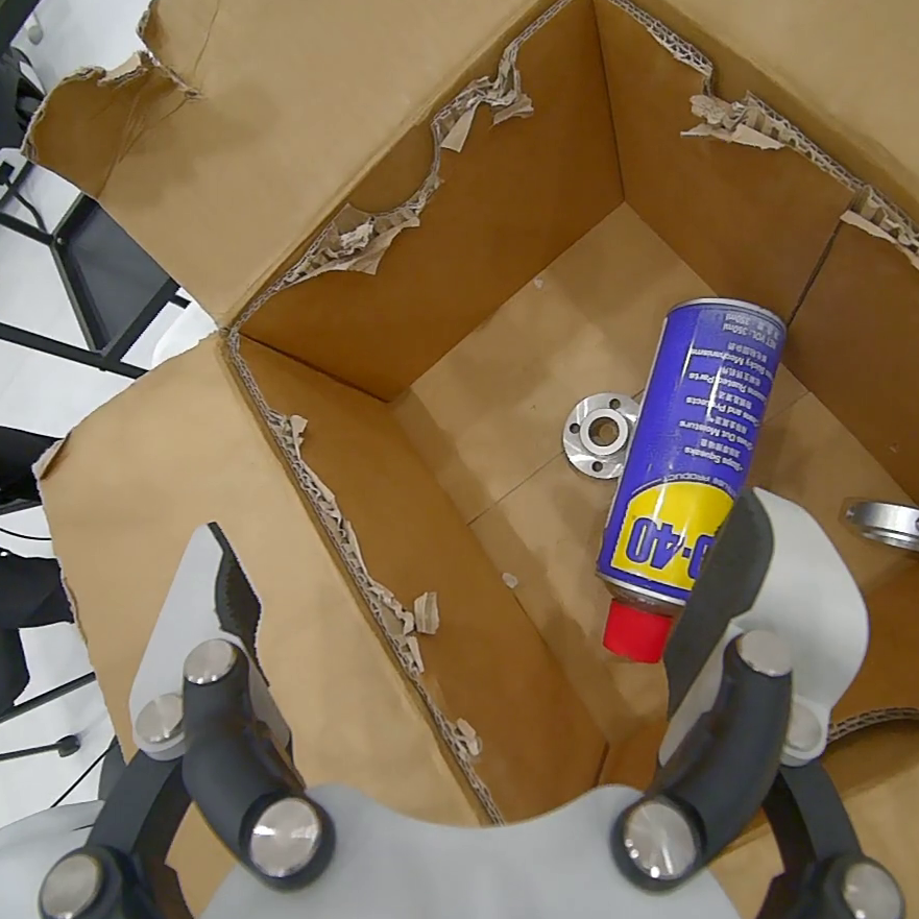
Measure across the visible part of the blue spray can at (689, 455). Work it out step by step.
Actual size: about 19.8 cm
Endpoints: (630, 659), (735, 300)
Size in the image = sqrt((735 - 630)^2 + (659 - 300)^2) = 374 px
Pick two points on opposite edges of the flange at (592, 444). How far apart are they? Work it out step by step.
Actual size: about 5.6 cm
Endpoints: (584, 474), (609, 392)
Size in the image = sqrt((609 - 584)^2 + (474 - 392)^2) = 86 px
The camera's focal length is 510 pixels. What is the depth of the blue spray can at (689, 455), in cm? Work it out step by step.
Distance from the camera = focal length * actual size / size in the image = 510 * 19.8 / 374 = 27.0 cm
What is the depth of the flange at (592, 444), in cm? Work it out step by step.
Distance from the camera = focal length * actual size / size in the image = 510 * 5.6 / 86 = 33.2 cm
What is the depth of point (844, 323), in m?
0.221
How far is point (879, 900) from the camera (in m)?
0.062
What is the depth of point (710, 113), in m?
0.188
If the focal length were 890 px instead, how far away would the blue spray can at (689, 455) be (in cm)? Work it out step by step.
Distance from the camera = focal length * actual size / size in the image = 890 * 19.8 / 374 = 47.1 cm
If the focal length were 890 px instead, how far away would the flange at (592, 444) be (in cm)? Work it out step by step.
Distance from the camera = focal length * actual size / size in the image = 890 * 5.6 / 86 = 58.0 cm
